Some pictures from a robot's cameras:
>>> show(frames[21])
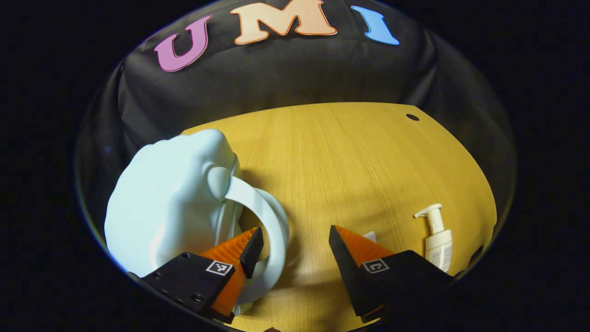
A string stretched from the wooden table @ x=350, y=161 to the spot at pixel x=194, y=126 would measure 698 mm.
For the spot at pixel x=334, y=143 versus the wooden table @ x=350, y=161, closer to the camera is the wooden table @ x=350, y=161.
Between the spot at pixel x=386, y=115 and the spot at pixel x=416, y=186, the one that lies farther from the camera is the spot at pixel x=386, y=115.
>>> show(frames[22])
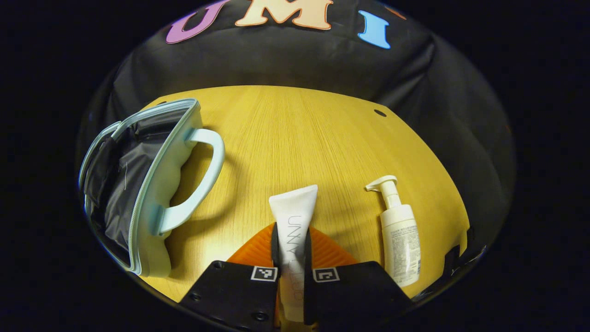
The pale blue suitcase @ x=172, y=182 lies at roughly 125 mm from the camera.
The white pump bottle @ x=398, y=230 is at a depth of 121 mm.
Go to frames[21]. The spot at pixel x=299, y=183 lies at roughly 235 mm from the camera.
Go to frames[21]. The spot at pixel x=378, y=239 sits 146 mm from the camera.
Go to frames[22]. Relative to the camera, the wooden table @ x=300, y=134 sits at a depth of 268 mm.
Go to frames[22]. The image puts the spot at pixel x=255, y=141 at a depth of 235 mm.
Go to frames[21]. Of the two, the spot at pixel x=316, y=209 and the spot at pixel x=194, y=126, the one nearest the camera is the spot at pixel x=316, y=209.
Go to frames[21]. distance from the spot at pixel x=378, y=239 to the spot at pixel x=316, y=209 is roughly 100 mm
